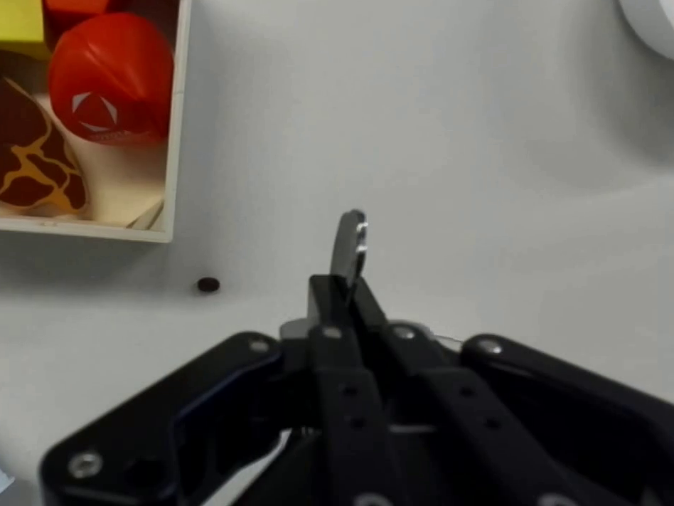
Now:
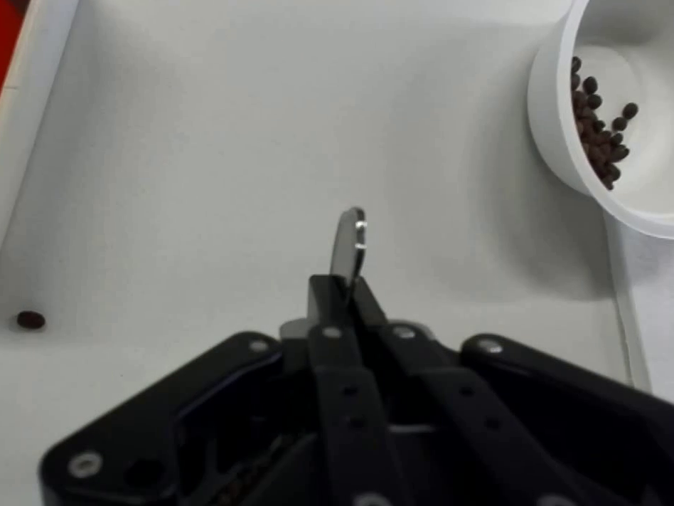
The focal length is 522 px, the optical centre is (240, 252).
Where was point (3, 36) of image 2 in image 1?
[156, 52]
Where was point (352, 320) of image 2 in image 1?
on the gripper
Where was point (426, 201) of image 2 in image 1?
[530, 108]
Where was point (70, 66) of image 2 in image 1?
[194, 64]
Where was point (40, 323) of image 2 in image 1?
[216, 286]
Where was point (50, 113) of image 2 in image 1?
[187, 108]
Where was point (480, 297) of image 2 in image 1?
[599, 186]
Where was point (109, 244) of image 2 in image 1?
[257, 208]
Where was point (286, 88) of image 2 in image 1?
[380, 35]
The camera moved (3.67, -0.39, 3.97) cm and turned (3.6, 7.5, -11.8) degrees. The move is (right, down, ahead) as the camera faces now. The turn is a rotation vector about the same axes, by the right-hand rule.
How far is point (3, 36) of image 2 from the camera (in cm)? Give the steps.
In image 1: (156, 52)
Lens distortion: small
With the camera's turn undone = (156, 52) rotated by (-3.6, -7.5, 11.8) degrees = (127, 64)
Shift in x = 127 − 3 = 124 px
Pixels from centre = 127 − 240 = -113 px
Depth = (focal length × move right − pixels from centre × move ahead) / shift = (522 × 3.67 − (-113) × 3.97) / 124 = (1915.74 − (-448.61)) / 124 = 2364.35 / 124 = 19.1 cm
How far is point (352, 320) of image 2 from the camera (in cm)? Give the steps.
In image 1: it moves with the camera, so can't triangulate
Estimated depth ≈ 14.2 cm
